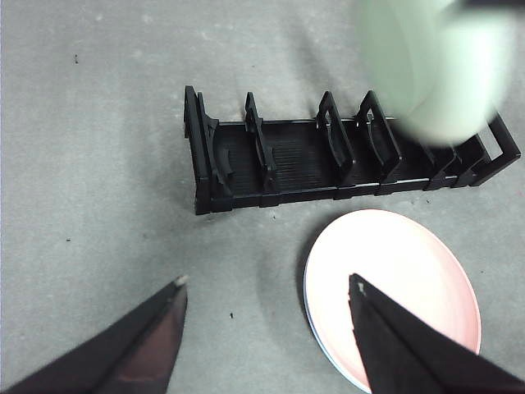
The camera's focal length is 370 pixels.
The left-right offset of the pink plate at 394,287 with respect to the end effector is 14.4 cm to the right.
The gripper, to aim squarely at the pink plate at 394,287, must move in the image down.
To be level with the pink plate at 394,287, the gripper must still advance 26.0 cm.
